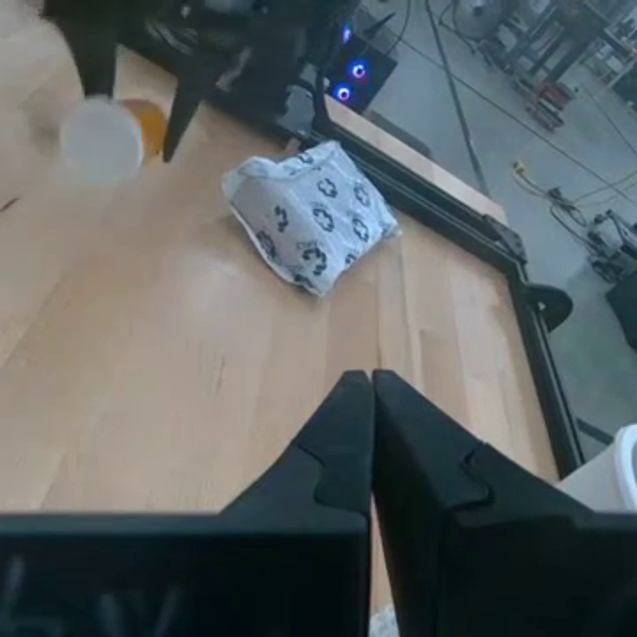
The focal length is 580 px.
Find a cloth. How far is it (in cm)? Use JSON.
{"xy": [308, 206], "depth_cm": 47.1}
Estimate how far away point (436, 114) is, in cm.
407.9
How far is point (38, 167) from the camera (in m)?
0.396
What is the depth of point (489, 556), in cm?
4.7
